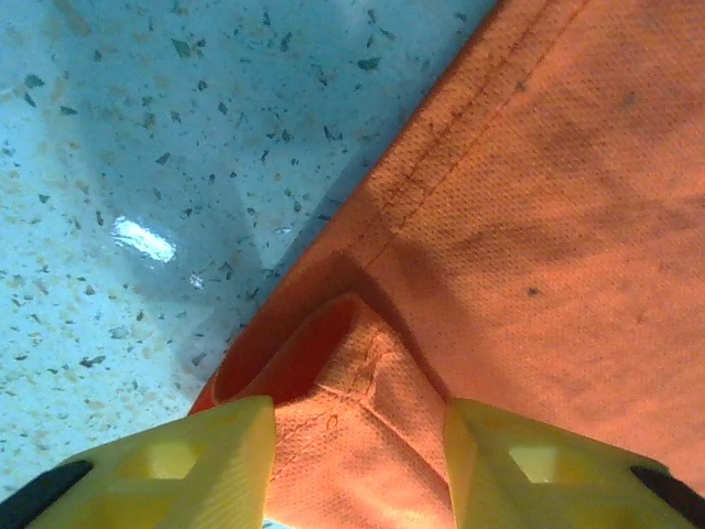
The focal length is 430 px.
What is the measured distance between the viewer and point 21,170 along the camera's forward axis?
8.8cm

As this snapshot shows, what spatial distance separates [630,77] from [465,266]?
0.055m

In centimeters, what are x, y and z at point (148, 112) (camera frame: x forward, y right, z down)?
(8.7, -4.2, -3.1)

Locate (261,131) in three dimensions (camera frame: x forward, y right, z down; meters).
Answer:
(0.090, -0.019, -0.028)

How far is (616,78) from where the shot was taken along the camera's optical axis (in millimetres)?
93

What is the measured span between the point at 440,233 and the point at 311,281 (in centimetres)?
3.3

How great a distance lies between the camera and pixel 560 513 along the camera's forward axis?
0.057 metres

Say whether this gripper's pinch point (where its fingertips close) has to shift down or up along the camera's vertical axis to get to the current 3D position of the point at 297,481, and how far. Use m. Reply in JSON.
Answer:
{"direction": "down", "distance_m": 0.019}

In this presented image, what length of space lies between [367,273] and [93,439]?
0.090 m

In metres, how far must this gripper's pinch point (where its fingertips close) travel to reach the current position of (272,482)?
0.028

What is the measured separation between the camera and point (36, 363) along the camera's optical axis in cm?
10.7

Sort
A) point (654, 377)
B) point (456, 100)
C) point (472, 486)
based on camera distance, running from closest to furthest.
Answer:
point (472, 486) < point (456, 100) < point (654, 377)

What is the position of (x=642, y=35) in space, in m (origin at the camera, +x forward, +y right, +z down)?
(0.090, 0.062, -0.048)

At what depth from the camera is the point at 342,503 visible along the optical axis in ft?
0.375

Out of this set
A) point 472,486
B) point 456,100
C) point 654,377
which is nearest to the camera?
point 472,486

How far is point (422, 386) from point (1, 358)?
0.105 meters

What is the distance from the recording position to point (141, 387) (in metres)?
0.113

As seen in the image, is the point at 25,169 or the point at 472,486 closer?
the point at 472,486

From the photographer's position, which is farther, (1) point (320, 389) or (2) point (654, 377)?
(2) point (654, 377)

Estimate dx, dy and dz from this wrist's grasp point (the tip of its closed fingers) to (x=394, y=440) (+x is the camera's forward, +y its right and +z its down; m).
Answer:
(0.014, 0.009, 0.010)

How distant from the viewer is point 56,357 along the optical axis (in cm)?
10.7

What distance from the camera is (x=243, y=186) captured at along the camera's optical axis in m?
0.095

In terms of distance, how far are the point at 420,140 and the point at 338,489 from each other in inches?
3.51

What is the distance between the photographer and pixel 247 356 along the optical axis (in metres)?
0.105

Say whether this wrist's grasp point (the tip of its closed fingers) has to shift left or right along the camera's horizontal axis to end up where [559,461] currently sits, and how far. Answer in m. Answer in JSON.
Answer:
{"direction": "right", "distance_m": 0.032}

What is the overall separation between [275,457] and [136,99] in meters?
0.083

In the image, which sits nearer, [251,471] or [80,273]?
[251,471]
